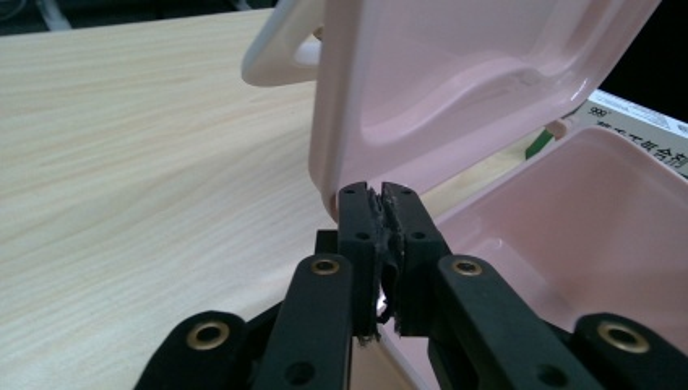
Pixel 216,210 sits 27 centimetres from the camera.
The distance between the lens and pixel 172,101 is 33 centimetres.
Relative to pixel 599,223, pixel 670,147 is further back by 9 centimetres.
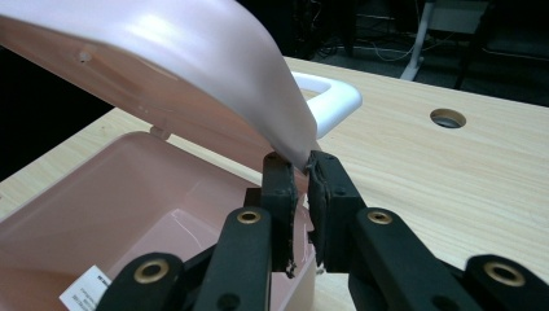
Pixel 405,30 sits 188 centimetres from the camera.
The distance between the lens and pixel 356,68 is 176 centimetres.
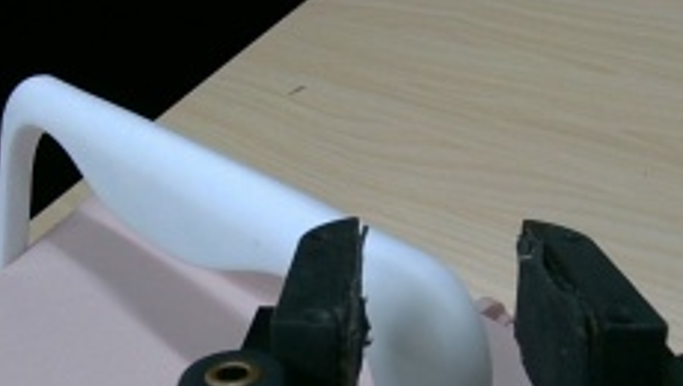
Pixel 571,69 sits 47 centimetres from the camera.
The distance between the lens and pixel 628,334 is 7 centimetres.
